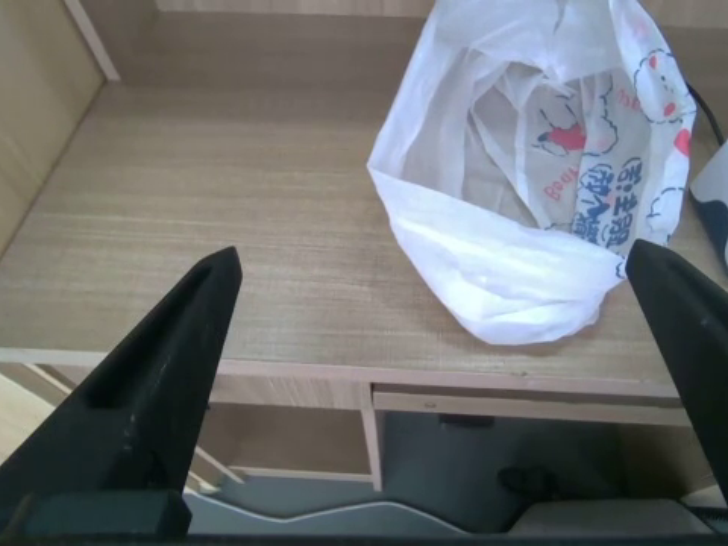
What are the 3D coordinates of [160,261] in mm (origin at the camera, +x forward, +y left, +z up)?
(433, 172, 9)

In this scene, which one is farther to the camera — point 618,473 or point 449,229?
point 618,473

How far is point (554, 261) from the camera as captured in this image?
0.332 meters

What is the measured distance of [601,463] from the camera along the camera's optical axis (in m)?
0.985

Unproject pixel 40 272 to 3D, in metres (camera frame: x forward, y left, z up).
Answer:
(0.432, 0.272, 0.000)

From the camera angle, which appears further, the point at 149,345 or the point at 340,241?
the point at 340,241

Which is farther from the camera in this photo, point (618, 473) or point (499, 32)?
point (618, 473)

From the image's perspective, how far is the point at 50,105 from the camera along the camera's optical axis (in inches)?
19.55

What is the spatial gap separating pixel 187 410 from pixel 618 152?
18.89 inches

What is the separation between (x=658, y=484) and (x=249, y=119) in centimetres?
91.8

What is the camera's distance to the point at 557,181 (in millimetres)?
465

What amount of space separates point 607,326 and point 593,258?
9.0 centimetres

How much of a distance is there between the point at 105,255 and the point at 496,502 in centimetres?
84.2

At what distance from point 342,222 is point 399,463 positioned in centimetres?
70.2

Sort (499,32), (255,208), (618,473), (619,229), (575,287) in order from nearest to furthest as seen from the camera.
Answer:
(575,287) < (619,229) < (255,208) < (499,32) < (618,473)

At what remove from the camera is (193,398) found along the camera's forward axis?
0.098 metres

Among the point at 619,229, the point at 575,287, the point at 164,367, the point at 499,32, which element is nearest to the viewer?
the point at 164,367

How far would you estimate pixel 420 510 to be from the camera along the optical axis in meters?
0.949

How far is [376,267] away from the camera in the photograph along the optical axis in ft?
1.385

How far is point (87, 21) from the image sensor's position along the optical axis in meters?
0.518

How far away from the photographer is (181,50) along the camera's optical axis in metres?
0.604

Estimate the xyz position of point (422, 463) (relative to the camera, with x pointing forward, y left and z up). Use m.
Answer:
(0.997, -0.120, -0.385)

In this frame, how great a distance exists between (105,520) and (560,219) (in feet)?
1.442
